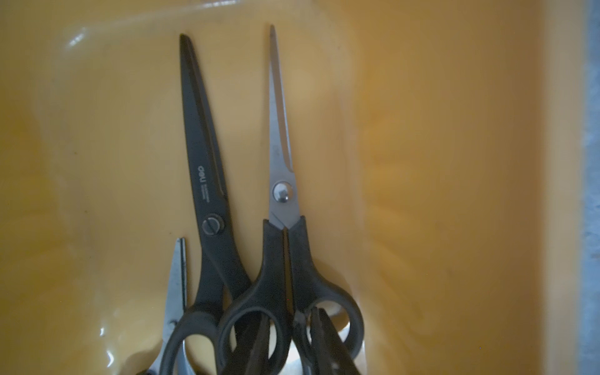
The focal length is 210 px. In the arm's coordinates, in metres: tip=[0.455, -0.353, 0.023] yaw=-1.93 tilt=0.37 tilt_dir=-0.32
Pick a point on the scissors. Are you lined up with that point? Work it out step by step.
Scissors: pixel (176, 303)
Where the gripper would land: (294, 310)
Error right in the picture ≈ -0.054 m
Error up in the picture ≈ 0.003 m
Picture right, in the arm's axes = (cos(yaw), sin(yaw)) = (cos(-1.93), sin(-1.93)) = (-0.352, -0.936)
Picture up, in the arm's axes = (-sin(yaw), cos(yaw)) = (0.936, -0.352)
Move = error right × picture right + error up × picture up = -0.054 × (-0.352, -0.936) + 0.003 × (0.936, -0.352) = (0.022, 0.049) m
New position = tip + move = (0.455, -0.353) + (0.022, 0.049) = (0.477, -0.304) m
Distance to move = √(0.022² + 0.049²) = 0.054 m
Lined up (within 0.02 m)? 0.054 ≥ 0.02, so no
